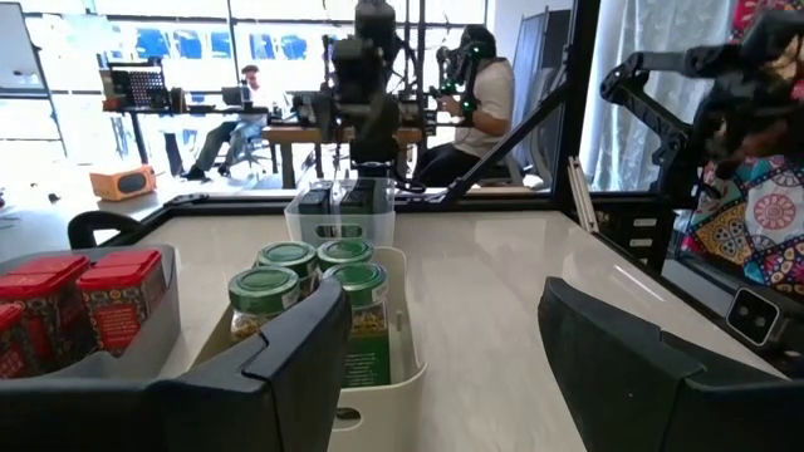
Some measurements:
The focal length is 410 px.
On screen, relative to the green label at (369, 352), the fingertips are higher.
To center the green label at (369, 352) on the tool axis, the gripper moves 3.6 centimeters left and 12.2 centimeters down.
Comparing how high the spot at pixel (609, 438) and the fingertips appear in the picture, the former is lower.
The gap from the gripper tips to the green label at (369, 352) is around 19.3 centimeters.
